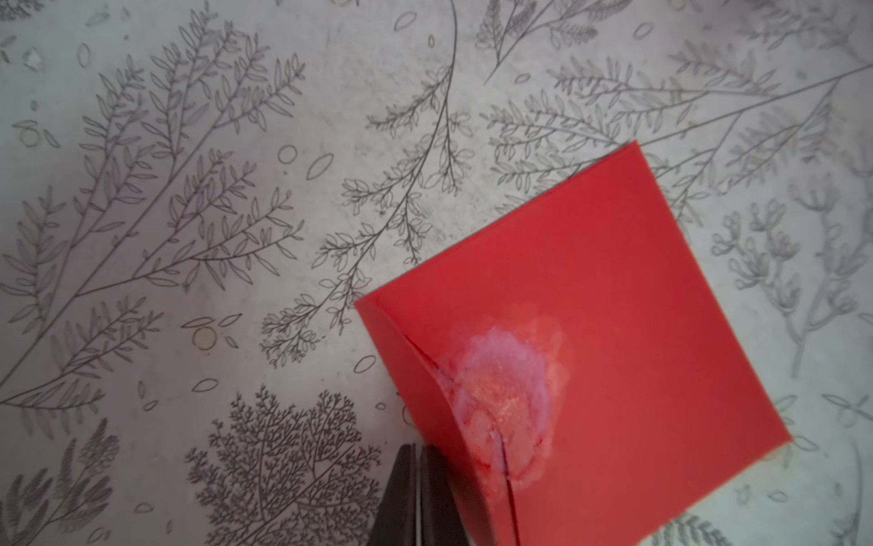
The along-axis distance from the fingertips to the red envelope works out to 0.7 in.
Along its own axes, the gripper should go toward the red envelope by 1.8 in to the right and 0.9 in up.
